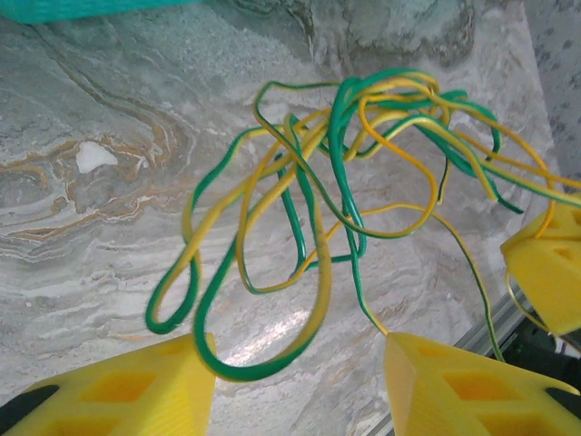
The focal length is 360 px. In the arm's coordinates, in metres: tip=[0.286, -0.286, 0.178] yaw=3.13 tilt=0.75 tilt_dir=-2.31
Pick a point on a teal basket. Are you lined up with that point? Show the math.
Teal basket: pixel (43, 15)
Where the gripper would land, going straight down: (168, 291)
Gap right in the image: about -0.073 m
Gap up in the image: about 0.147 m
Image right, in the arm's axes = (cos(yaw), sin(yaw)) = (cos(3.13), sin(3.13)) = (-1.000, 0.012)
Image up, in the arm's axes = (-sin(yaw), cos(yaw)) = (-0.012, -1.000)
Move = gap right * image right + gap up * image up = -0.073 * (-1.000, 0.012) + 0.147 * (-0.012, -1.000) = (0.071, -0.148) m
Target = tip + move = (0.286, -0.286) + (0.071, -0.148) = (0.357, -0.434) m
Length of the move = sqrt(0.071^2 + (-0.148)^2) = 0.164 m
Lined up (within 0.02 m)? 0.164 >= 0.02, so no
